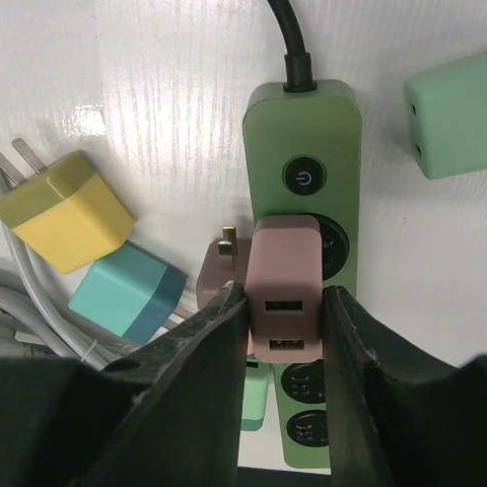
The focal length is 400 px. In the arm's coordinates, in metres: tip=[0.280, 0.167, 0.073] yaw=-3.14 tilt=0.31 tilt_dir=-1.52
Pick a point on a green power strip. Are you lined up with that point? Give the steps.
Green power strip: pixel (300, 136)
Going straight down, the gripper lands at: (285, 290)
Gap right in the picture ≈ 0.004 m
Gap up in the picture ≈ 0.049 m
Picture right, in the arm's axes = (cos(yaw), sin(yaw)) = (cos(-3.14), sin(-3.14)) = (-1.000, -0.002)
Picture up, in the arm's axes = (-sin(yaw), cos(yaw)) = (0.002, -1.000)
Move = gap right * picture right + gap up * picture up = 0.004 * (-1.000, -0.002) + 0.049 * (0.002, -1.000) = (-0.004, -0.049) m
Goal = tip + move = (0.280, 0.167) + (-0.004, -0.049) = (0.276, 0.118) m
Length of the move = sqrt((-0.004)^2 + (-0.049)^2) = 0.049 m
Lined up (within 0.02 m)? 0.049 >= 0.02, so no
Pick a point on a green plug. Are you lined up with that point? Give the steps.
Green plug: pixel (476, 111)
Going straight down, the gripper lands at: (285, 290)
Gap right in the picture ≈ 0.070 m
Gap up in the picture ≈ 0.059 m
Picture right, in the arm's axes = (cos(yaw), sin(yaw)) = (cos(-3.14), sin(-3.14)) = (-1.000, -0.002)
Picture up, in the arm's axes = (-sin(yaw), cos(yaw)) = (0.002, -1.000)
Move = gap right * picture right + gap up * picture up = 0.070 * (-1.000, -0.002) + 0.059 * (0.002, -1.000) = (-0.070, -0.059) m
Goal = tip + move = (0.280, 0.167) + (-0.070, -0.059) = (0.210, 0.108) m
Length of the move = sqrt((-0.070)^2 + (-0.059)^2) = 0.092 m
Lined up (within 0.02 m)? 0.092 >= 0.02, so no
